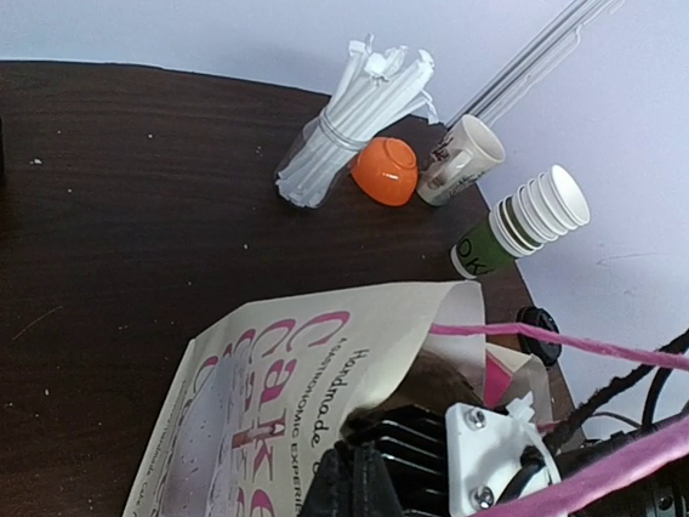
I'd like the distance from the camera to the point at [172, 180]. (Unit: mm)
Relative to the camera, the point at [172, 180] sits at a depth of 421 mm.

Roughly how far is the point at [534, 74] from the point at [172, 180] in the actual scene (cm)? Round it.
Measured in 3D, the distance from the point at [534, 74] to the point at [172, 180] is 70 cm.

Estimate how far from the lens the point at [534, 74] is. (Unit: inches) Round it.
In this image, the depth of the point at [534, 74] is roughly 28 in.

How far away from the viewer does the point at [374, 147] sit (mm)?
The point at [374, 147] is at a depth of 574 mm.

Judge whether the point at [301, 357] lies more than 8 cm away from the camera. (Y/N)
Y.

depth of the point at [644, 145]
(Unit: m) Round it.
The camera sees the point at [644, 145] at a depth of 0.55 m.

